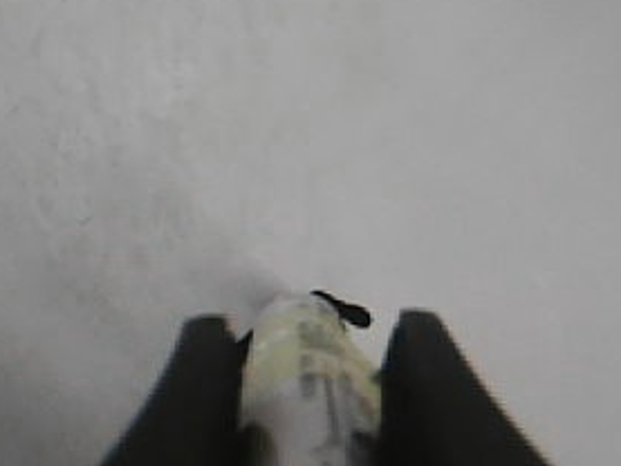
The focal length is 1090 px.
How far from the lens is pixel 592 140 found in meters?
0.183

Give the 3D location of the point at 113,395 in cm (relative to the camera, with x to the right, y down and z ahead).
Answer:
(-3.8, 3.1, 21.9)

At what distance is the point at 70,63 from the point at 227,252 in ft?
0.166

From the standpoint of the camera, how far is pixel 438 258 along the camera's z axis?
0.194 m

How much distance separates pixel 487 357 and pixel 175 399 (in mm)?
105

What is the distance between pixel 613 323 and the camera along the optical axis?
184 mm

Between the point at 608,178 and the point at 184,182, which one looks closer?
the point at 608,178

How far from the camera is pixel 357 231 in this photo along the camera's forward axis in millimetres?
199

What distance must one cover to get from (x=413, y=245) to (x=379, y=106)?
0.084ft

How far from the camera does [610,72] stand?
0.593 ft

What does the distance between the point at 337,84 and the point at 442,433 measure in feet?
0.384

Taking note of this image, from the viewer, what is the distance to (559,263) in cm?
18.6

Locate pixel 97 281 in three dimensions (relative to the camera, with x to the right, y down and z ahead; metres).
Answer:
(-0.042, 0.009, 0.219)

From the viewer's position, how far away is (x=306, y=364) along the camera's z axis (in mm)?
120

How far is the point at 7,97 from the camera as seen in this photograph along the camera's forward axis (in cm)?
22.4

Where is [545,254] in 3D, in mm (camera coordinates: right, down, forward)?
(40, 3, 187)

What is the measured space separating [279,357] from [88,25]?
115 millimetres

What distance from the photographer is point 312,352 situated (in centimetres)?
12.5

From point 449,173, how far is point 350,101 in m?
0.022

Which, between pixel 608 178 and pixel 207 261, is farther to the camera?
pixel 207 261

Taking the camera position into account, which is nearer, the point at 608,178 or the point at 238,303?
the point at 608,178
